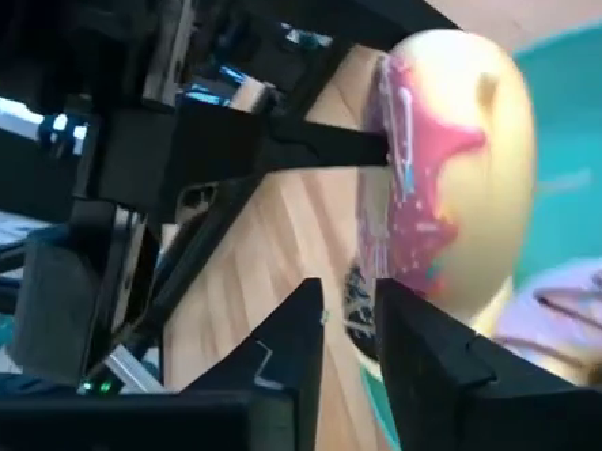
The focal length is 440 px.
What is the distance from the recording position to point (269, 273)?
0.38 m

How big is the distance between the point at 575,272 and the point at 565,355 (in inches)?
1.10

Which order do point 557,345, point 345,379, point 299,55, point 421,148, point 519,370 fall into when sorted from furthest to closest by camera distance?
point 299,55 → point 345,379 → point 557,345 → point 421,148 → point 519,370

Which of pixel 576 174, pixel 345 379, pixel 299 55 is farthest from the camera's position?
pixel 299 55

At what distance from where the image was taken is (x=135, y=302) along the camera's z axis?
134 mm

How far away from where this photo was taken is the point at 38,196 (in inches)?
115.76

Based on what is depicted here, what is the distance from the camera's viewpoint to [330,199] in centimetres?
33.4

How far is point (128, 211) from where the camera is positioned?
0.11m

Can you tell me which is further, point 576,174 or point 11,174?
point 11,174

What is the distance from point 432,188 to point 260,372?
64 mm

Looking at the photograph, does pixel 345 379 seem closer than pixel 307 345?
No

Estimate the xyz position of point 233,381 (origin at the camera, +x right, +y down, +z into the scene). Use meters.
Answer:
(-0.009, 0.021, 0.061)

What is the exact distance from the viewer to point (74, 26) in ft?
0.33

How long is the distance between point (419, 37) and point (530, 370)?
0.291ft

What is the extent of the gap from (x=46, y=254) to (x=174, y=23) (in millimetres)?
66

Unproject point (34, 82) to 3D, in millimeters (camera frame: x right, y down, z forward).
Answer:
(-62, -33, 104)

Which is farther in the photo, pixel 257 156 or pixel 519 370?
pixel 257 156

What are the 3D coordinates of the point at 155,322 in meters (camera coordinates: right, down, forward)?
(-0.179, 0.120, 0.549)

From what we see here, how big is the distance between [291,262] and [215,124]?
0.839 ft

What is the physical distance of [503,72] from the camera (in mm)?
110

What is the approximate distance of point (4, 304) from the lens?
464 mm

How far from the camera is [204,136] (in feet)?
0.35
